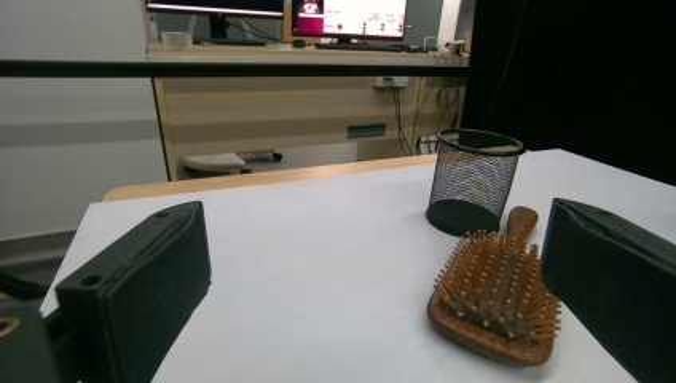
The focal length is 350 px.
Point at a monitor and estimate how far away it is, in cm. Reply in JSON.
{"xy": [343, 19], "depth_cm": 174.1}
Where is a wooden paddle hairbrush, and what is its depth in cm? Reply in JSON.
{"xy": [493, 308], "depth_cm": 23.0}
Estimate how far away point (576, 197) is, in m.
0.487
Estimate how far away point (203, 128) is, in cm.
139.8
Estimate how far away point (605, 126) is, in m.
1.318
